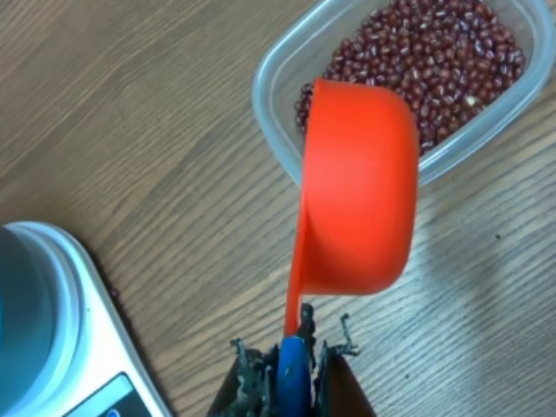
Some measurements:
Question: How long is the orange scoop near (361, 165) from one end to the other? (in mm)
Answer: Approximately 52 mm

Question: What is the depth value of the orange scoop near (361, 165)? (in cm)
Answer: Approximately 12.0 cm

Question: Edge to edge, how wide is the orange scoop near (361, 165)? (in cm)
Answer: Approximately 2.8 cm

